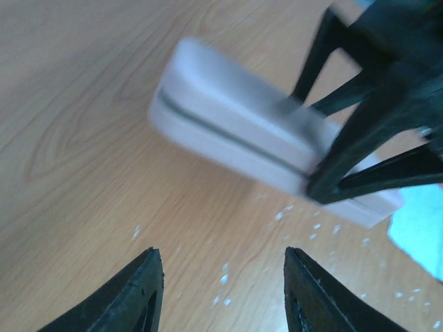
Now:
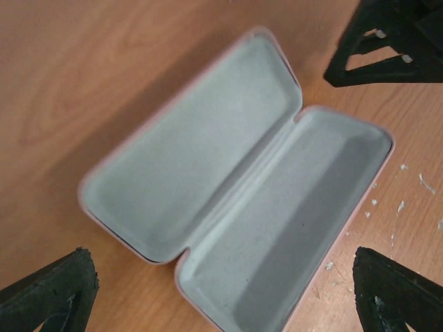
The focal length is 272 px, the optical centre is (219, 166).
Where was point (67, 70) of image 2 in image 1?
[72, 117]
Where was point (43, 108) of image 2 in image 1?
[51, 148]
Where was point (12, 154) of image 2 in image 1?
[22, 187]
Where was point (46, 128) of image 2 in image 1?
[53, 165]
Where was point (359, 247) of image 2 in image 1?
on the gripper
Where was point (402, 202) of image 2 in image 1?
[337, 226]
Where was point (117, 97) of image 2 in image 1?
[115, 141]
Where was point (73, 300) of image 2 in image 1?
on the gripper
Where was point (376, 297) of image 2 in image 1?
on the gripper
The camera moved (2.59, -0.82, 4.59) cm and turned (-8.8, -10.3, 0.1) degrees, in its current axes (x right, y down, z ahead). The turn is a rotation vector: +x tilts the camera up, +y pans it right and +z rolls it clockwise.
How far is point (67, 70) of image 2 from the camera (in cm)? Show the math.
Same point in image 1: (72, 117)
Lens distortion: small
Corrected for the turn = (72, 117) rotated by (8.8, 10.3, -0.1) degrees = (126, 78)
Disparity in x = 126 − 67 = 59 px
Pixels from centre = 126 − 219 = -93 px
Depth = (focal length × move right − pixels from centre × move ahead) ÷ disparity = (272 × 2.59 − (-93) × 4.59) ÷ 59 = (704.48 − (-426.87)) ÷ 59 = 1131.35 ÷ 59 = 19.2 cm
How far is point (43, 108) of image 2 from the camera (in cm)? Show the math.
Same point in image 1: (51, 148)
Lens distortion: small
Corrected for the turn = (51, 148) rotated by (8.8, 10.3, -0.1) degrees = (110, 109)
Disparity in x = 110 − 43 = 67 px
Pixels from centre = 110 − 219 = -109 px
Depth = (focal length × move right − pixels from centre × move ahead) ÷ disparity = (272 × 2.59 − (-109) × 4.59) ÷ 67 = (704.48 − (-500.31)) ÷ 67 = 1204.79 ÷ 67 = 18.0 cm
